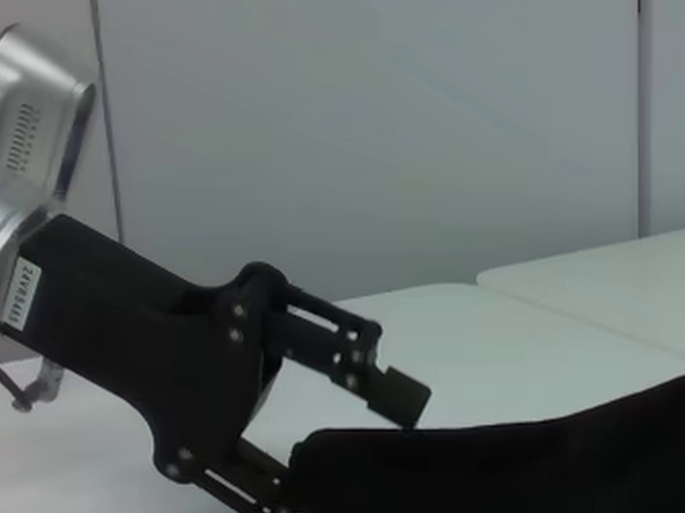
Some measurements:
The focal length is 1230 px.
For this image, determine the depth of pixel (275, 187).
91.1 cm from the camera.
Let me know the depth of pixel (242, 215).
Maybe 91.1 cm.
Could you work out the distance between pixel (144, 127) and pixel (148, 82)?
Straight line: 3.2 cm.
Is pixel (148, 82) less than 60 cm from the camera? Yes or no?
no
